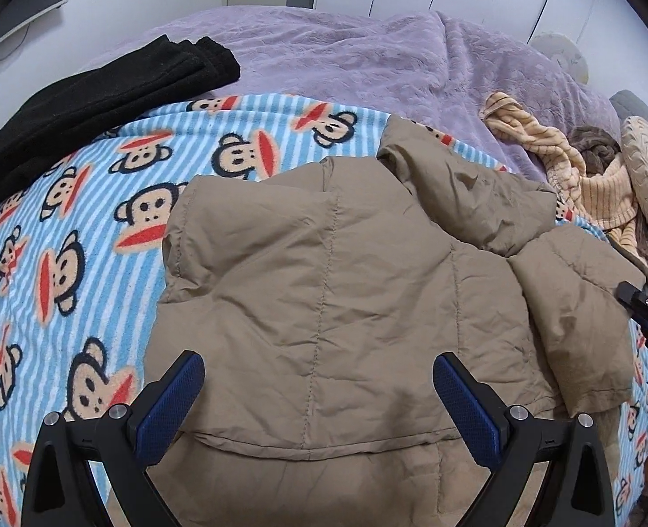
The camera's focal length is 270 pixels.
camera depth of the tan padded jacket at pixel [336, 291] (cm):
15.9
shallower of the purple bedspread at pixel [359, 59] and point [249, 249]:
point [249, 249]
point [240, 137] depth (cm):
26.9
